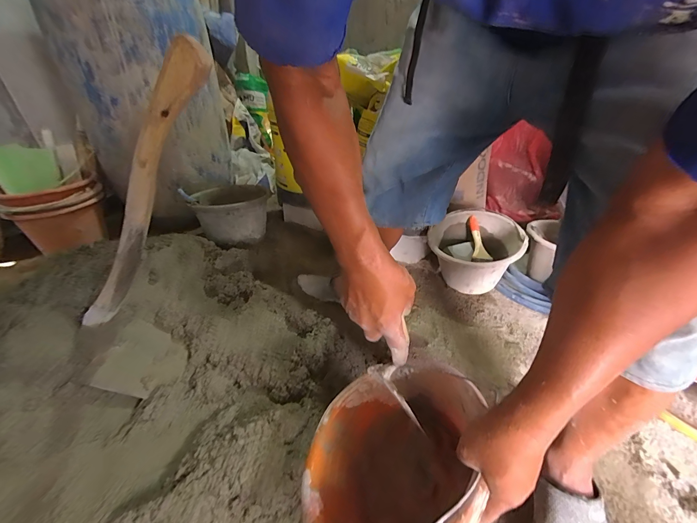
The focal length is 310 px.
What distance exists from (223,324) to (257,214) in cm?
45.9

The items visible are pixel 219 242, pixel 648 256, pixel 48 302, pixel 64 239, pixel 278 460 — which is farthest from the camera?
pixel 64 239

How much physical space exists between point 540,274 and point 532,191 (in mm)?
396

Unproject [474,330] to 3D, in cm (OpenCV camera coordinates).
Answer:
(33.1, 18.1, 81.3)

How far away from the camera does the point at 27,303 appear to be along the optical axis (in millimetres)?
647

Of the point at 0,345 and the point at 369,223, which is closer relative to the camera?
the point at 369,223

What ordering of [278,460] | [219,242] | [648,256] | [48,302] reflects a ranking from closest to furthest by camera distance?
1. [648,256]
2. [278,460]
3. [48,302]
4. [219,242]

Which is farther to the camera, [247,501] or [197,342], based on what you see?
[197,342]

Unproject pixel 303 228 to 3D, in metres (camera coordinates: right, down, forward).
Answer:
(-0.178, -0.130, 1.224)

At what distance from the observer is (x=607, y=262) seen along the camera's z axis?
244 mm

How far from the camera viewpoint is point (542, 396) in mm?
264

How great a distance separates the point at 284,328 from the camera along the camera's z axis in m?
0.794

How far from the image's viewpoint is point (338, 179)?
1.070ft

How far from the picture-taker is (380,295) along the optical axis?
35.1cm

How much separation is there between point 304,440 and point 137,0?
126.4 centimetres

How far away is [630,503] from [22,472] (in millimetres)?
974

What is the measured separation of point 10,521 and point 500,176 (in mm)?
1524

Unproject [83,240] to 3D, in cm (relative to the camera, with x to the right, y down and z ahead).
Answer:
(-102.4, -8.0, 120.3)

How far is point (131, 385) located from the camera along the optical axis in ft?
2.102

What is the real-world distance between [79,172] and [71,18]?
447 mm

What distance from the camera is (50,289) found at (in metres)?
0.689

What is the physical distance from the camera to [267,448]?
0.512 metres

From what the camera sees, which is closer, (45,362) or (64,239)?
(45,362)
